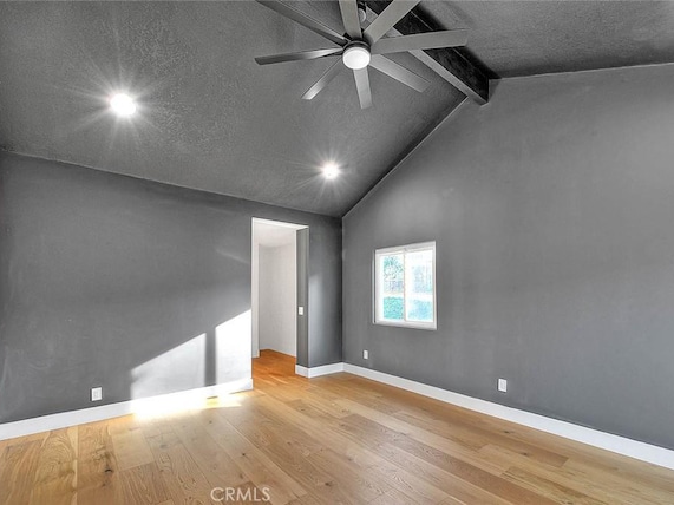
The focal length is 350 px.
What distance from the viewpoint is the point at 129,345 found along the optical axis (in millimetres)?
3933

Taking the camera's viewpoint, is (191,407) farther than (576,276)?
Yes

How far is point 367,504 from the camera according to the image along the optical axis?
7.31ft

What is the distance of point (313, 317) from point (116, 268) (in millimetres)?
2719

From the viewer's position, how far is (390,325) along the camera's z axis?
4957 mm

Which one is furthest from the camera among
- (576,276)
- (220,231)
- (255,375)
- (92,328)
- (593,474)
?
(255,375)

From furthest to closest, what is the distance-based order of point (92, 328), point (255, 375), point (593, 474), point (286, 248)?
point (286, 248)
point (255, 375)
point (92, 328)
point (593, 474)

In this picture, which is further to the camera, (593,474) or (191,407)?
(191,407)

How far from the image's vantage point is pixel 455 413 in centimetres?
377

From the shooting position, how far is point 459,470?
2.60m

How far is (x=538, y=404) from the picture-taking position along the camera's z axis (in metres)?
3.33

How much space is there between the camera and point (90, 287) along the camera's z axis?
3.76 metres

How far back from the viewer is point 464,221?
4068 millimetres

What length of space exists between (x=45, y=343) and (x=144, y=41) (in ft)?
9.71

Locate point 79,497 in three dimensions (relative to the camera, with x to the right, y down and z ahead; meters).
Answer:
(-1.70, 1.62, 2.37)

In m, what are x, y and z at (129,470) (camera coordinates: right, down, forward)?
(-1.57, 1.65, 2.70)

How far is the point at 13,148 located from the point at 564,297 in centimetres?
541

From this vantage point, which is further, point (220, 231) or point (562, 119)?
point (220, 231)

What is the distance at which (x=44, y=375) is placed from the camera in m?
3.47

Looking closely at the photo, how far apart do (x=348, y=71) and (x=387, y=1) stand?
678 mm

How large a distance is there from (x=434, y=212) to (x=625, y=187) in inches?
76.0

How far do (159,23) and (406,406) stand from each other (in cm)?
428

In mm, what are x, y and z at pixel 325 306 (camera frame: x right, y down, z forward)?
(-181, 866, 5630)
